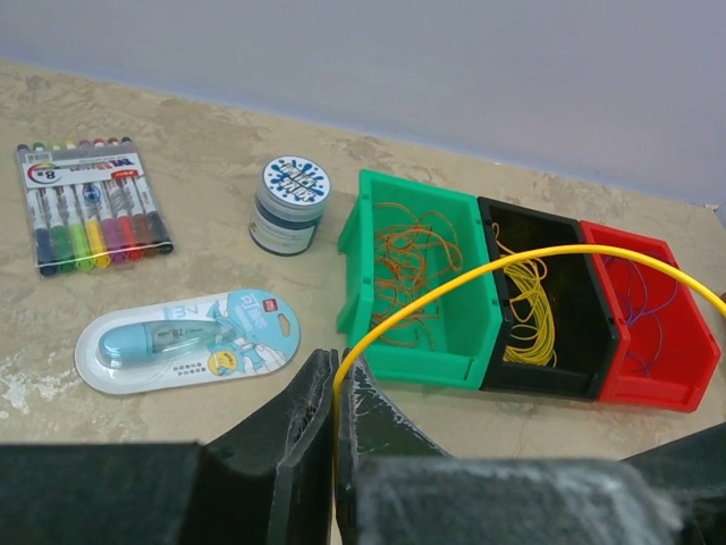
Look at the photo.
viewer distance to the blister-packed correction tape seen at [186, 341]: 37.0 centimeters
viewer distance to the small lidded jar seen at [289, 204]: 41.2 centimeters
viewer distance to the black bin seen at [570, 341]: 48.2 centimeters
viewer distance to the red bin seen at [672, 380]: 49.3 centimeters
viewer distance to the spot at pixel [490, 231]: 45.4 centimeters
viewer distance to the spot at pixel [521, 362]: 42.1 centimeters
